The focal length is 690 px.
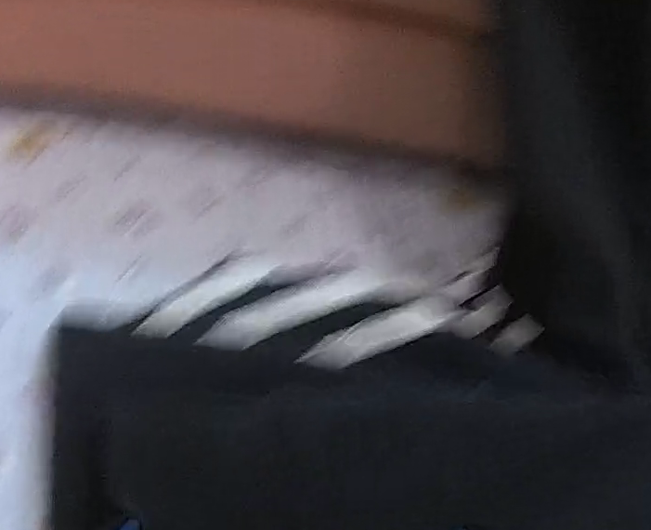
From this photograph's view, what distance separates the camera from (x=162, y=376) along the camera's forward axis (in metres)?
0.216

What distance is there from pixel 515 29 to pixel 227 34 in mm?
131

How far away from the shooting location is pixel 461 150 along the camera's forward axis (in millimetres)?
374

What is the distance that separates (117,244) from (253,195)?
2.91 inches

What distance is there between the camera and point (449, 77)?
1.141ft

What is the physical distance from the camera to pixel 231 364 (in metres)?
0.222

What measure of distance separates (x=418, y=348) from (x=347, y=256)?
78mm

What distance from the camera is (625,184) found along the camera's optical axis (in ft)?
0.969

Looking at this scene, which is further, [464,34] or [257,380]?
[464,34]

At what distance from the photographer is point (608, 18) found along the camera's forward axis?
0.922 feet

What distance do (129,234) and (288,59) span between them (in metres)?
0.117

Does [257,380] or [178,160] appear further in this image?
[178,160]

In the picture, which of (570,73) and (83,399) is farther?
(570,73)

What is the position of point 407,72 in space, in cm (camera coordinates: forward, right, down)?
(34.3, 4.1, -9.8)

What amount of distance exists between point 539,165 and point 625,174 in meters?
0.055

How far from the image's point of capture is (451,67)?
0.344 metres

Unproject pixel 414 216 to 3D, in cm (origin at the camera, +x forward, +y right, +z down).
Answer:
(35.1, 4.5, -2.5)

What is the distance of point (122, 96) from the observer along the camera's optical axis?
0.322 m

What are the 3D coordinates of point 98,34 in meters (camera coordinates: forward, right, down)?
(0.300, -0.104, -0.109)

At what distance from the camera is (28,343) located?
23.0cm

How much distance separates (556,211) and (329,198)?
11.4 centimetres
